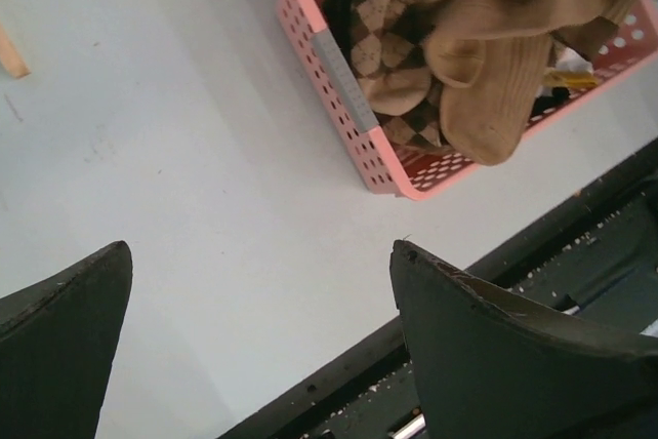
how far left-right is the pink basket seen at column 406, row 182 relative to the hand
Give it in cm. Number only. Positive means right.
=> 10.4
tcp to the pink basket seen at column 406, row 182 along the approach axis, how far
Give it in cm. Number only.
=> 13.1
